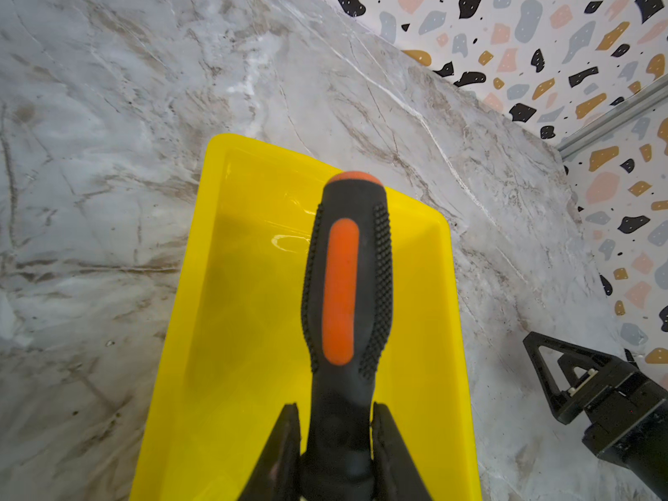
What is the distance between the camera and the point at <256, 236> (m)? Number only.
0.221
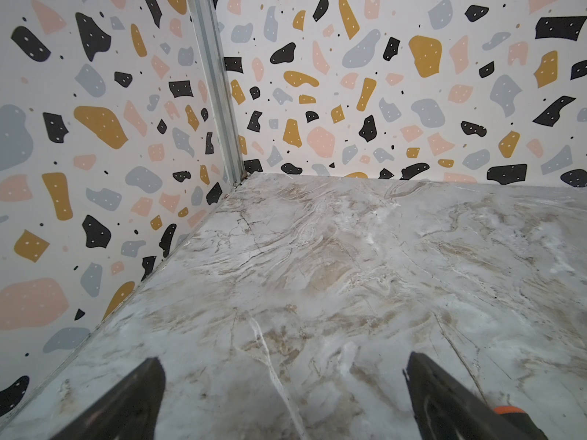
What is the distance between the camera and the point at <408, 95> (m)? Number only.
0.424
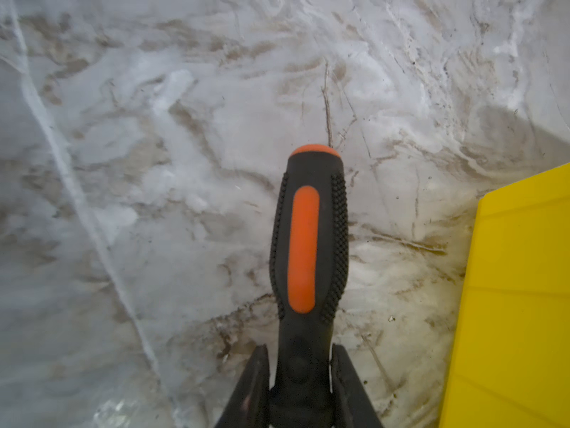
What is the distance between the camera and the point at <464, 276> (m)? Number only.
0.141
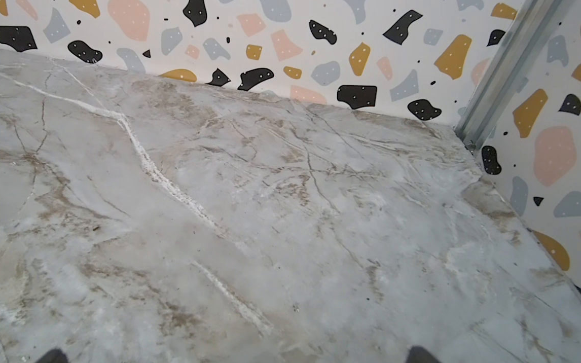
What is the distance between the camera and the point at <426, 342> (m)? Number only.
0.237
